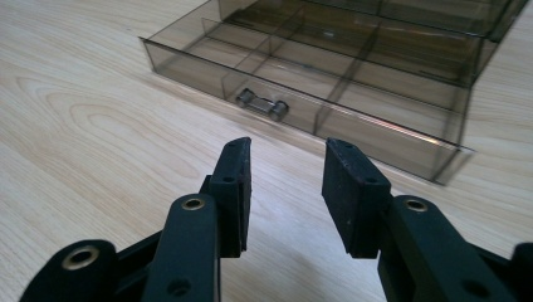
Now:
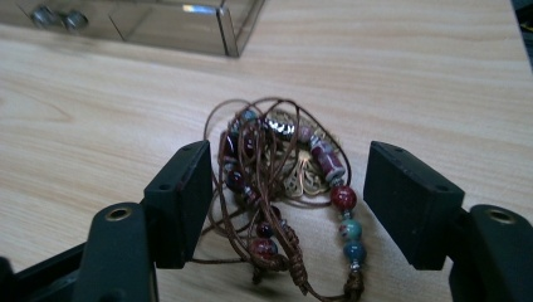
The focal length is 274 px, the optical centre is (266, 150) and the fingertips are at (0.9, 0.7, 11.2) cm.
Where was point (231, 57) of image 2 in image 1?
[437, 184]
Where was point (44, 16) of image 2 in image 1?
[245, 97]
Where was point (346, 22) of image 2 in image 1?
out of view
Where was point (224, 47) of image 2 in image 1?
[434, 173]
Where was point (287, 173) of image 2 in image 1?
out of view
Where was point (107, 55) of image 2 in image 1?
[298, 146]
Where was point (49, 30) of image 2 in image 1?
[237, 105]
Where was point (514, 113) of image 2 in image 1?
out of view
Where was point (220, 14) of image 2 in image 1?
[461, 152]
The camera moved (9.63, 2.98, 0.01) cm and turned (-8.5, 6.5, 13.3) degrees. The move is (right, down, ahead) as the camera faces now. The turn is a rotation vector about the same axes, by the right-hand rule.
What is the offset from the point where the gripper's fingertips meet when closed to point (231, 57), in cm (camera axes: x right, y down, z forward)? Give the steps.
Match in image 1: (437, 184)
Lens distortion: small
Without the rotation = (437, 184) rotated by (8.5, -6.5, -13.3) degrees = (396, 108)
Disparity in x = 396 - 231 = 165 px
Pixels from centre = 396 - 266 = 130 px
Depth = (focal length * move right - pixels from centre * move ahead) / disparity = (274 * 9.63 - 130 * 0.01) / 165 = (2638.62 - 1.3) / 165 = 2637.32 / 165 = 16.0 cm
Right of the camera = (x - centre x) * depth / focal length = (231 - 266) * 16.0 / 274 = -2.0 cm
Down from the camera = (y - centre y) * depth / focal length = (57 - 150) * 16.0 / 274 = -5.4 cm
From the fingertips = (right, down, depth) - fingertips = (-2.0, -5.4, 16.0) - (0.9, 0.7, 11.2) = (-2.9, -6.1, 4.8) cm
Between the fingers? no
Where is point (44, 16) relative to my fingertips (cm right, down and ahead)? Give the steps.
Match in image 1: (245, 97)
Lens distortion: small
Without the rotation = (245, 97) rotated by (8.5, -6.5, -13.3) degrees = (195, 63)
Disparity in x = 195 - 44 = 151 px
Pixels from centre = 195 - 266 = -71 px
Depth = (focal length * move right - pixels from centre * move ahead) / disparity = (274 * 9.63 - (-71) * 0.01) / 151 = (2638.62 - (-0.71)) / 151 = 2639.33 / 151 = 17.5 cm
Right of the camera = (x - centre x) * depth / focal length = (44 - 266) * 17.5 / 274 = -14.2 cm
Down from the camera = (y - centre y) * depth / focal length = (16 - 150) * 17.5 / 274 = -8.6 cm
From the fingertips = (right, down, depth) - fingertips = (-14.2, -8.6, 17.5) - (0.9, 0.7, 11.2) = (-15.1, -9.3, 6.3) cm
Between the fingers? no
